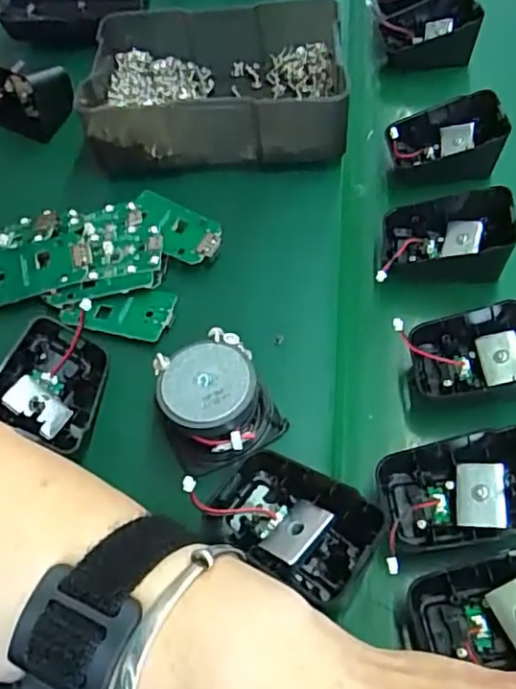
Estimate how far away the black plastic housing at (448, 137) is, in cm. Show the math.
Edge pixels: (384, 133), (510, 133)
Real size: about 7.9 cm
Apparent size = 510 - 384 = 126 px
Focal length: about 610 px
Distance from the camera = focal length * real size / apparent size = 610 * 7.9 / 126 = 38.2 cm
